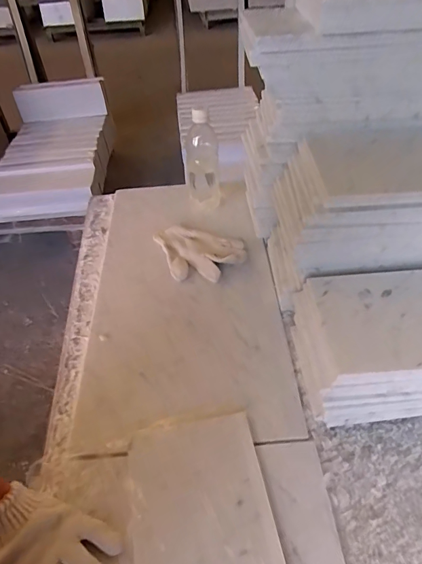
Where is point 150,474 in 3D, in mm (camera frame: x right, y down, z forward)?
(-71, 227, 490)

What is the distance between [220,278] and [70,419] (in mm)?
324

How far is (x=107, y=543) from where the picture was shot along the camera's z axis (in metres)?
0.44

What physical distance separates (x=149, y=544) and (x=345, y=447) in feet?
0.85

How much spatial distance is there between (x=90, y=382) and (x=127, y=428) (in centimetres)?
10.5

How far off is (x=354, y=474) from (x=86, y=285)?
0.53m

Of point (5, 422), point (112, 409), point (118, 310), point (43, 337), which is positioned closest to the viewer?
point (112, 409)

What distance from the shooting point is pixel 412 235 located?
558 millimetres

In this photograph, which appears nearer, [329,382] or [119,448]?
[329,382]

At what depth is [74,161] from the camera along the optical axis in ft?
7.06

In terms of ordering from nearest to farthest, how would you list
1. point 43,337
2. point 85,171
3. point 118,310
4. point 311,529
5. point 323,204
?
point 311,529 → point 323,204 → point 118,310 → point 43,337 → point 85,171

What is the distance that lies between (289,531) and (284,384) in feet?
0.59

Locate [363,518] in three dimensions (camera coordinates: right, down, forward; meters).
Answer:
(0.170, 0.264, 0.464)

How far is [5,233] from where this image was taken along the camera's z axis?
2147 millimetres

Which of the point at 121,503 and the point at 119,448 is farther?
the point at 119,448

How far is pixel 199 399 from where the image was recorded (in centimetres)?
56.5

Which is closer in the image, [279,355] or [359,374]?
[359,374]

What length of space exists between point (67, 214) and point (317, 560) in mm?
1902

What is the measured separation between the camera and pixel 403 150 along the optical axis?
0.57 m

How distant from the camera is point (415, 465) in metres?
0.50

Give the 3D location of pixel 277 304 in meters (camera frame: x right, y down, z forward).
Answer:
(0.108, 0.036, 0.678)

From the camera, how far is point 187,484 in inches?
18.97

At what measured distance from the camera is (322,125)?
2.115 ft
